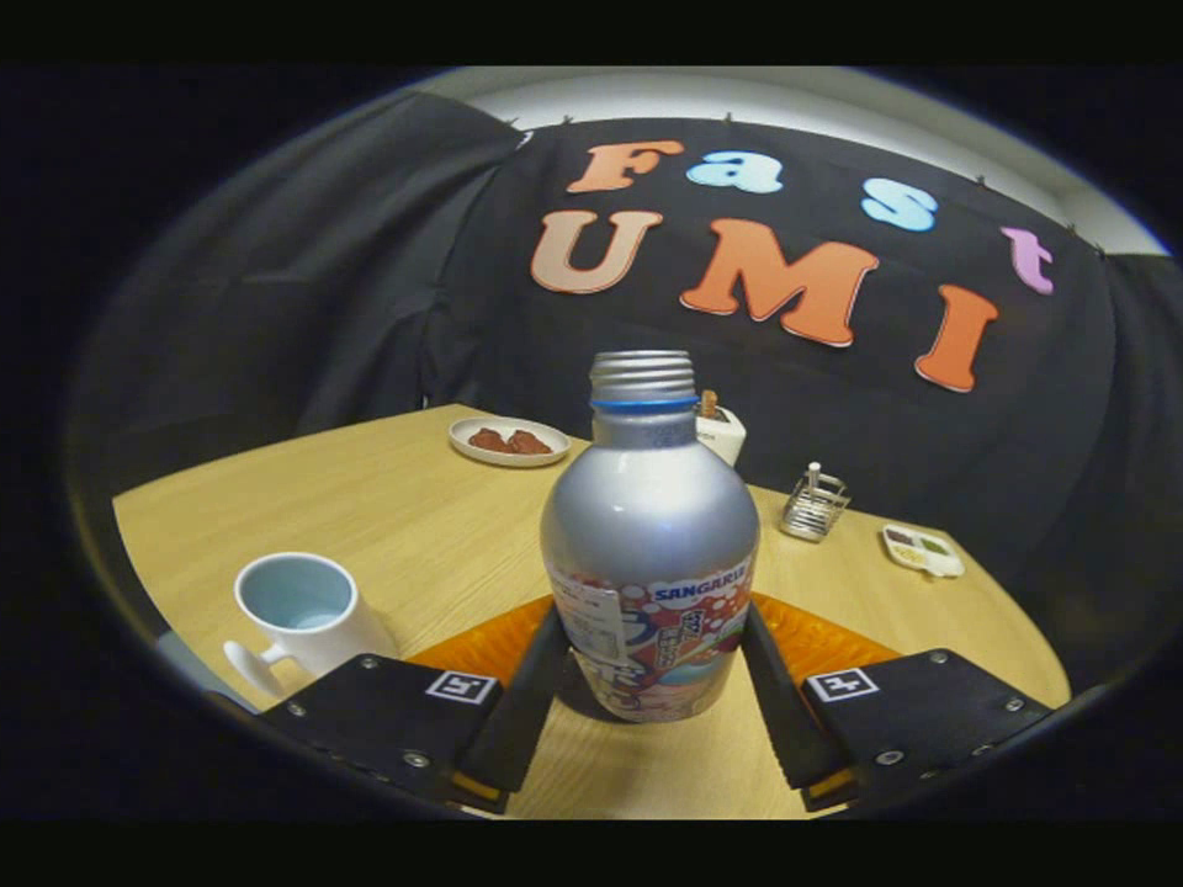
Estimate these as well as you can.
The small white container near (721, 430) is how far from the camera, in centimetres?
58.5 centimetres.

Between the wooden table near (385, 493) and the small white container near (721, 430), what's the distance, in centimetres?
47.9 centimetres.

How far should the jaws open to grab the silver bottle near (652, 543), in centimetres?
6.3 centimetres.

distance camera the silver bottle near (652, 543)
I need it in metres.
0.098 metres.

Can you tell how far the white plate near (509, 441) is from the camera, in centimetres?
70.6 centimetres.

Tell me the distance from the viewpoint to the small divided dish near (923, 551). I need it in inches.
23.3 inches.

